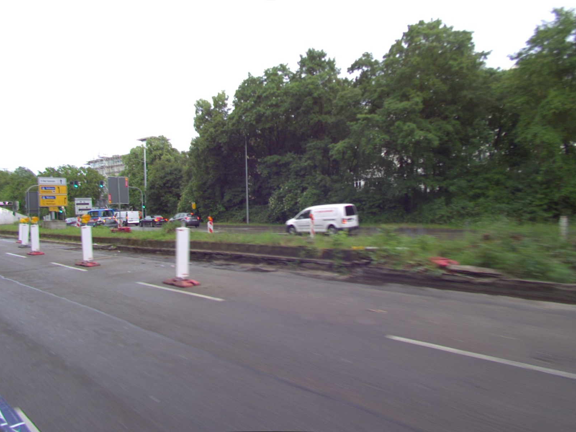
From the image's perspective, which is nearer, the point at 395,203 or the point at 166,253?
the point at 166,253

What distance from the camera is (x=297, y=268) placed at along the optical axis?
1035cm

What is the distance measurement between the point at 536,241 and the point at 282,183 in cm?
3123

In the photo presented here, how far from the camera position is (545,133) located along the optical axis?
21721 mm

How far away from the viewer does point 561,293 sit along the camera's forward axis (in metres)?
6.75

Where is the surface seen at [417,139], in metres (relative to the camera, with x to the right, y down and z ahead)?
(8.38, -4.86, 23.79)

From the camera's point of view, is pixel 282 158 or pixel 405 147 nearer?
pixel 405 147

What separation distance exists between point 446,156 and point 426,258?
2457cm

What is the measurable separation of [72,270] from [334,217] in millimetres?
13760

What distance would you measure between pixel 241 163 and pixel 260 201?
5.87 m

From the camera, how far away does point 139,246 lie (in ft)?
54.6

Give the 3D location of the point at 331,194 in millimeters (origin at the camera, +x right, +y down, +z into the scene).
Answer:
(4022, -1925, 33866)

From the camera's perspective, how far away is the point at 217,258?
41.6ft

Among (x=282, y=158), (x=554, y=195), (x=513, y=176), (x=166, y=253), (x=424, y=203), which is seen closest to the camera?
(x=166, y=253)

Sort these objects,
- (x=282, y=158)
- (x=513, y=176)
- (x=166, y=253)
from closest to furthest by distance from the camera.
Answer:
(x=166, y=253), (x=513, y=176), (x=282, y=158)

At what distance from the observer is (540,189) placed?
75.5 feet

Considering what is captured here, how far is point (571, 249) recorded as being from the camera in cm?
774

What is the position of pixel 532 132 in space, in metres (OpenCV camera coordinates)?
(14.63, -4.88, 22.19)

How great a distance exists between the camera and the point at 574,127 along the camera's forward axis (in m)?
23.1

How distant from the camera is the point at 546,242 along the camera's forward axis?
7766mm

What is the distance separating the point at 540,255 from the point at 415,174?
70.2 ft

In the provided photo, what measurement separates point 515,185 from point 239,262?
2189 cm

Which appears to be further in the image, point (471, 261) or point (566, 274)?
point (471, 261)
